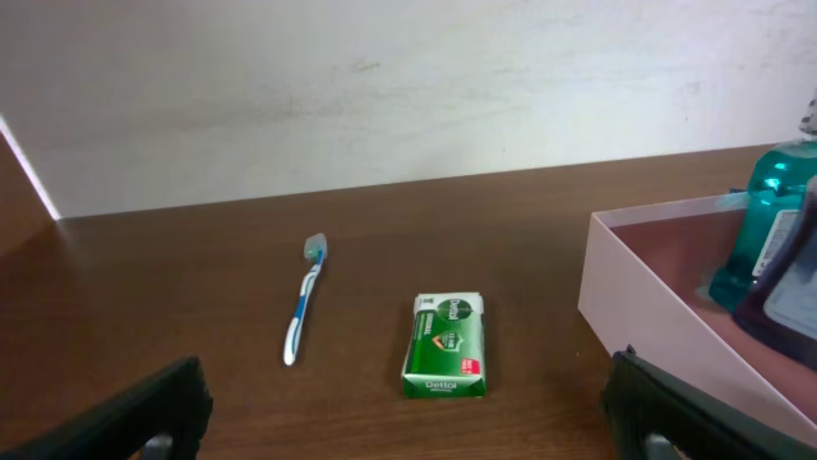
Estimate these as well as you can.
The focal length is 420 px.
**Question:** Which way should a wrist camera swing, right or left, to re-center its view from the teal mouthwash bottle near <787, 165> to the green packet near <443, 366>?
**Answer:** Left.

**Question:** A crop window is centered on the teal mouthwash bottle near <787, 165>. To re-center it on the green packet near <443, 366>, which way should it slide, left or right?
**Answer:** Left.

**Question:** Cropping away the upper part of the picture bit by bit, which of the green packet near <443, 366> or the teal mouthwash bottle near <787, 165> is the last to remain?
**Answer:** The green packet.

